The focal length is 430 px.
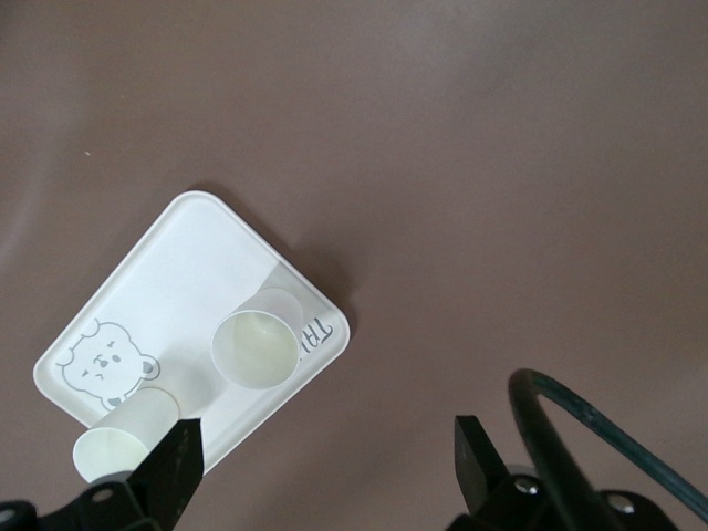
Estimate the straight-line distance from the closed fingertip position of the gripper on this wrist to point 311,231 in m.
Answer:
0.27

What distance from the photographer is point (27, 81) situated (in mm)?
384

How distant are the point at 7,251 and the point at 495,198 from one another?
19.33 inches

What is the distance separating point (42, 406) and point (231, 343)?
28.7 centimetres

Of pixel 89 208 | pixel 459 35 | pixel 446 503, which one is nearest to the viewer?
pixel 459 35

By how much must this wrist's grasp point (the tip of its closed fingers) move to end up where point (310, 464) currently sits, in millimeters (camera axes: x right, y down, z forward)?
(-43, 171, 335)

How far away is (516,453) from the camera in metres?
0.48

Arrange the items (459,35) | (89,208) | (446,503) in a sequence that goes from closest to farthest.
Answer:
1. (459,35)
2. (89,208)
3. (446,503)

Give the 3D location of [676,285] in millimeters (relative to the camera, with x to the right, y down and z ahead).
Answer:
(312, 18, 413)

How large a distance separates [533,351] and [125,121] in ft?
1.50

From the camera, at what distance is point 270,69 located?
0.37 meters

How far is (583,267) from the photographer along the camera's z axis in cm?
41.2

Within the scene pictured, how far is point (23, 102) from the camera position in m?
0.39

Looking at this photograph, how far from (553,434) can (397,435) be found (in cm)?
40.9

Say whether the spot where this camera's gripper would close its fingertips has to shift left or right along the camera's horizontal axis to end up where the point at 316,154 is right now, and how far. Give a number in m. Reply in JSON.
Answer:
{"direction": "left", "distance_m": 0.025}

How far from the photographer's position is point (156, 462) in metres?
0.12

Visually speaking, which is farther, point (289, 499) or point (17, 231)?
point (289, 499)

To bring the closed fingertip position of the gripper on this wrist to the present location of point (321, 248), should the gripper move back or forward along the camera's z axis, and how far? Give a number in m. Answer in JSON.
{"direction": "forward", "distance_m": 0.255}

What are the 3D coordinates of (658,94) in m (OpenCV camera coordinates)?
(0.259, -0.148, 0.363)

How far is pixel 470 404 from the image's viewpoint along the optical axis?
46.4 cm

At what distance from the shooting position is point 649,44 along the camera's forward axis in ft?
1.16

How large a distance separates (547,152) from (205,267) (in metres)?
0.34

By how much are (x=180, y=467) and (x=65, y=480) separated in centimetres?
53.9

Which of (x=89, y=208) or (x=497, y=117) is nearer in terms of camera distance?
(x=497, y=117)

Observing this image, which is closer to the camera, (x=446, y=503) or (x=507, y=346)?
(x=507, y=346)

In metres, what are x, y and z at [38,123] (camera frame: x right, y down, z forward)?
(-0.296, -0.134, 0.395)

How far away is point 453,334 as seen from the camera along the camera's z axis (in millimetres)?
440
